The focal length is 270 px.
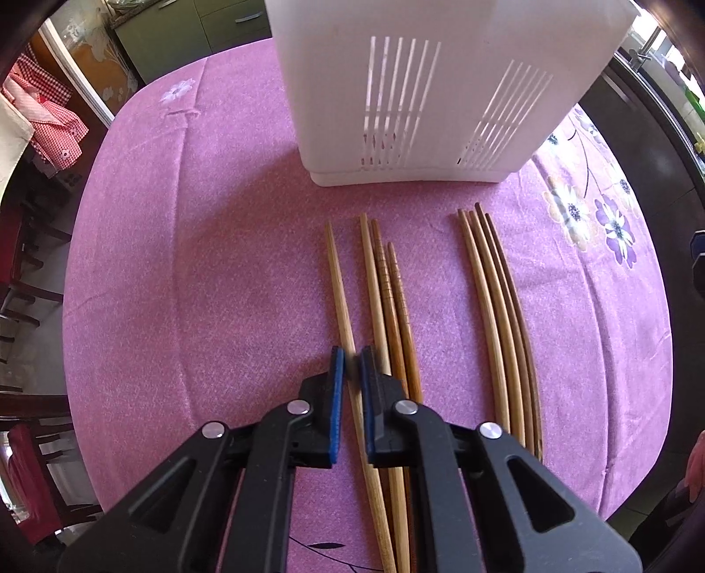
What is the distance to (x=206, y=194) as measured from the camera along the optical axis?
0.498ft

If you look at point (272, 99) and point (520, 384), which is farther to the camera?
point (272, 99)

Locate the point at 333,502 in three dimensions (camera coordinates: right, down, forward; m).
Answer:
(-0.009, 0.114, 0.111)

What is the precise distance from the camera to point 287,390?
0.126 m

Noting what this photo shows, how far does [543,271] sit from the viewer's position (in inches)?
5.52

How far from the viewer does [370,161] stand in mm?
129

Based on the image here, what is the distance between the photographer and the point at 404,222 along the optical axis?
0.147 meters

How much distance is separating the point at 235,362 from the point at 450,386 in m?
0.112

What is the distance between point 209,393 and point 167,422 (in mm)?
39

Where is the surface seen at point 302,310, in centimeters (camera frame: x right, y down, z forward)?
(-2.4, 1.1, 13.5)

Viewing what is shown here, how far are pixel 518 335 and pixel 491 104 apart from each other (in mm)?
120

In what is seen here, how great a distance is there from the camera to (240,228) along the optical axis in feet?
0.478

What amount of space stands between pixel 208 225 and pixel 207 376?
88mm

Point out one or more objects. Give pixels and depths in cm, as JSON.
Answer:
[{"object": "white slotted plastic utensil holder", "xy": [419, 88], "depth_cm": 8.0}, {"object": "pink tablecloth", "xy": [198, 264], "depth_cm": 14.1}, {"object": "single pale wooden chopstick", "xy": [338, 282], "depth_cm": 13.7}]

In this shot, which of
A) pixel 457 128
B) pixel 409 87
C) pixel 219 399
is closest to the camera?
pixel 409 87

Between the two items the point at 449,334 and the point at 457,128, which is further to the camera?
the point at 449,334

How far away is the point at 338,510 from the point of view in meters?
0.110

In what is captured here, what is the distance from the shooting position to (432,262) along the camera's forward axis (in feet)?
0.465
